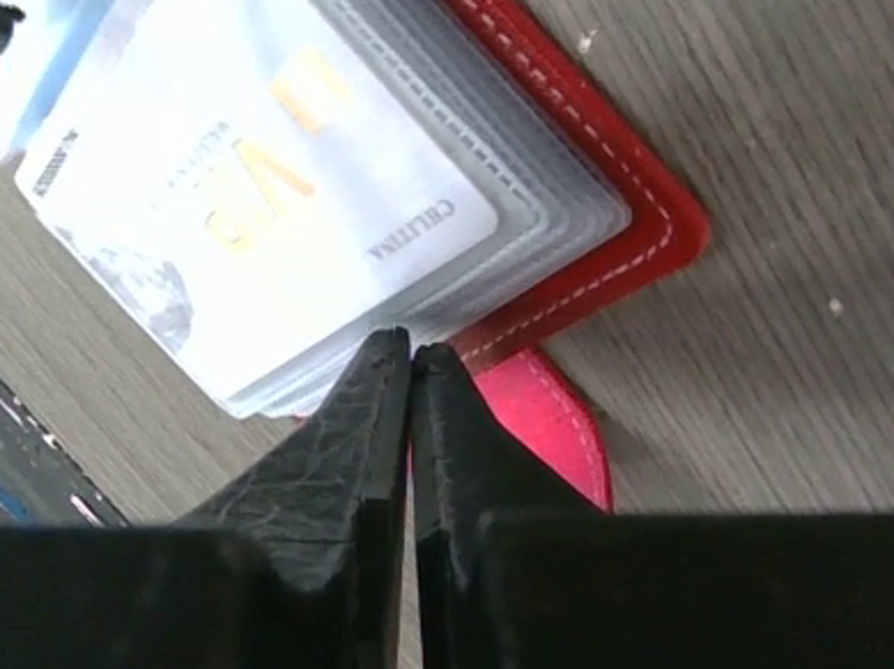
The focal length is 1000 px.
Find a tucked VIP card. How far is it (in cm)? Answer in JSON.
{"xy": [258, 201], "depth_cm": 14.0}
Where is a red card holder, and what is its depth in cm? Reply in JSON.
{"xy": [651, 249], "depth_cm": 12.7}
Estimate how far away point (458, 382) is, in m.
0.122
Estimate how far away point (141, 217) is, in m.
0.157
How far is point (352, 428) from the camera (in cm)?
10.5
